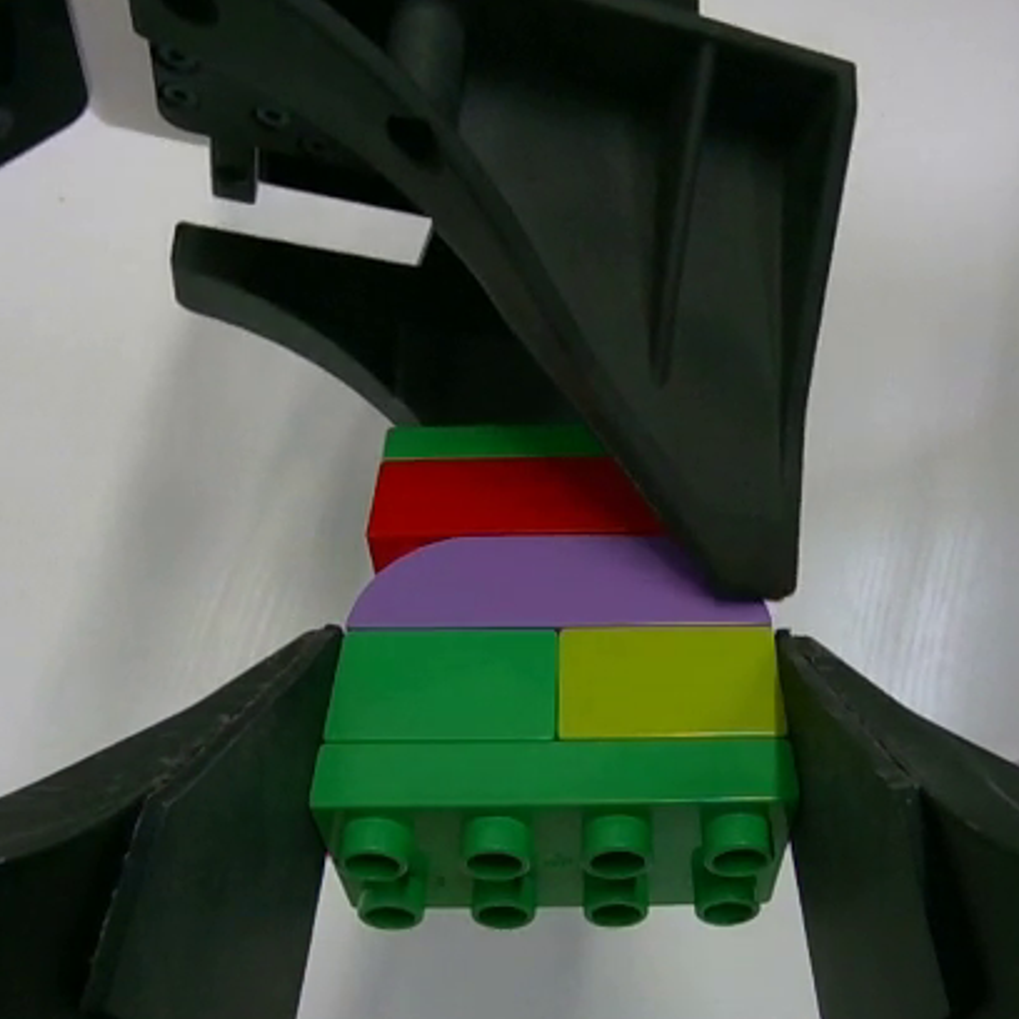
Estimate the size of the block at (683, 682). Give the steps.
Actual size ≈ 3.0 cm
Edge pixels: (559, 685), (776, 680)
Size in pixels = √((776 − 559)² + (685 − 680)²) = 217 px
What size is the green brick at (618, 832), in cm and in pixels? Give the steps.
Actual size ≈ 6.1 cm
Edge pixels: (323, 836), (785, 831)
Size in pixels = √((785 − 323)² + (836 − 831)²) = 462 px
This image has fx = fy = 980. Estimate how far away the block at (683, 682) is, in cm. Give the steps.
Distance = focal length × actual size ÷ size in pixels = 980 × 3.0 ÷ 217 = 13.5 cm
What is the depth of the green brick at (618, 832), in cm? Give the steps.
Distance = focal length × actual size ÷ size in pixels = 980 × 6.1 ÷ 462 = 12.9 cm
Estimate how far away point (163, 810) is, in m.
0.085
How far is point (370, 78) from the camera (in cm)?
12.4
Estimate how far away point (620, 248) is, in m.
0.143
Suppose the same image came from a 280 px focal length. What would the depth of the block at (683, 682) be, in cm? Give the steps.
Distance = focal length × actual size ÷ size in pixels = 280 × 3.0 ÷ 217 = 3.9 cm
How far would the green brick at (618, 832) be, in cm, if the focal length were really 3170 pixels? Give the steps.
Distance = focal length × actual size ÷ size in pixels = 3170 × 6.1 ÷ 462 = 41.9 cm
